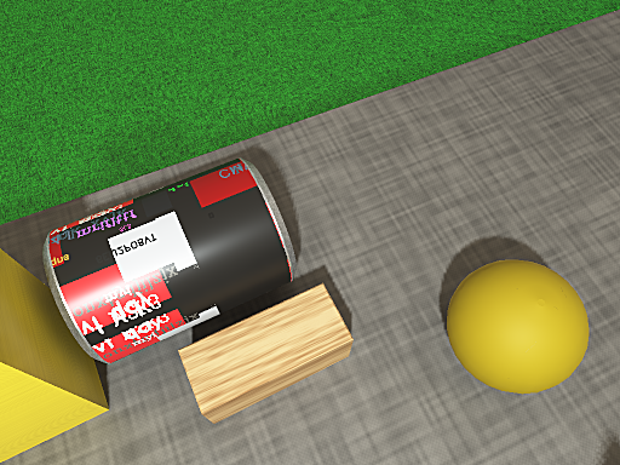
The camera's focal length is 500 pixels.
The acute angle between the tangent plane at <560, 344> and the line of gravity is 54°.
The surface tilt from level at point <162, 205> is 17°.
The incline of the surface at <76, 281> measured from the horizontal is 17°.
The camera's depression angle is 62°.
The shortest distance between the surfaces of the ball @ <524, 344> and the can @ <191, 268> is 3 inches.
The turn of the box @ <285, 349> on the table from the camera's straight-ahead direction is 63°.
